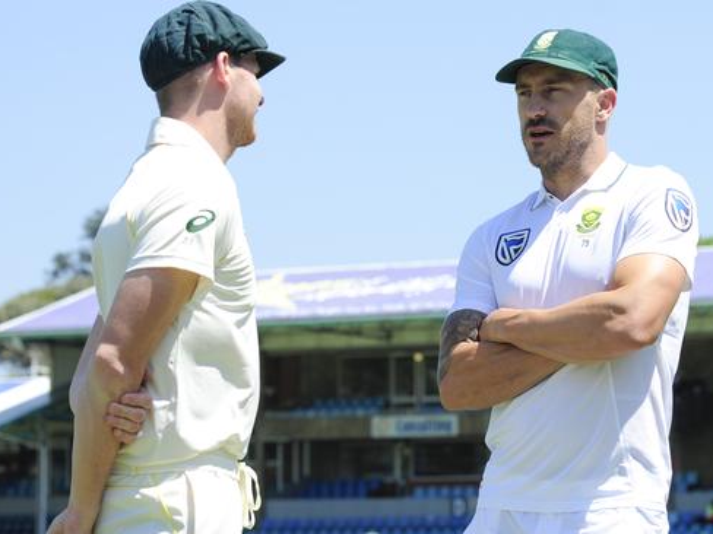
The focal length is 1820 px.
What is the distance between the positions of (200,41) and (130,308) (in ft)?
2.12

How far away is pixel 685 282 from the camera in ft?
16.2

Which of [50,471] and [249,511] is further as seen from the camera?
[50,471]

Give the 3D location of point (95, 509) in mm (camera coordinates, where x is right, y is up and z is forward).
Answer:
(-571, -533, 3986)

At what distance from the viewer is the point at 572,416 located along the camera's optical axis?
15.8 ft

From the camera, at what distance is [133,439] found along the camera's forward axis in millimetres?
3950

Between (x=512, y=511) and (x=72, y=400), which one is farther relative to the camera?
(x=512, y=511)

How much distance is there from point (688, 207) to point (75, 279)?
73577mm

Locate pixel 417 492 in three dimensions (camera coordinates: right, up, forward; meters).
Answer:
(1.06, -3.94, 31.82)

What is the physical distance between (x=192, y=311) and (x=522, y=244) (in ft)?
4.69

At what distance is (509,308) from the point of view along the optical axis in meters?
5.04

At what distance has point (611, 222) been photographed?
4947mm

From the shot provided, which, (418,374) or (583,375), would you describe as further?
(418,374)

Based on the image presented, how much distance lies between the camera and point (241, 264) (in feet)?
13.2

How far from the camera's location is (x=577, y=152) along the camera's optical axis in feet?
16.9

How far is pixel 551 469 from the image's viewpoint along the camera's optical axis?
4.84m

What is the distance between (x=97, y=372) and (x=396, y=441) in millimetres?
29325

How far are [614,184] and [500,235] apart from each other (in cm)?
37

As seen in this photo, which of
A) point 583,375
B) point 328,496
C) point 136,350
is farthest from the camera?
point 328,496

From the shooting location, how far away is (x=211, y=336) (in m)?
3.95

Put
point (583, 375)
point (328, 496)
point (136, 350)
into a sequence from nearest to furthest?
point (136, 350) → point (583, 375) → point (328, 496)

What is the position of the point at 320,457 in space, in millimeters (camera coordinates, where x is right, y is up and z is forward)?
(-663, -3531, 33746)

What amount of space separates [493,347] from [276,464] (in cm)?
2883
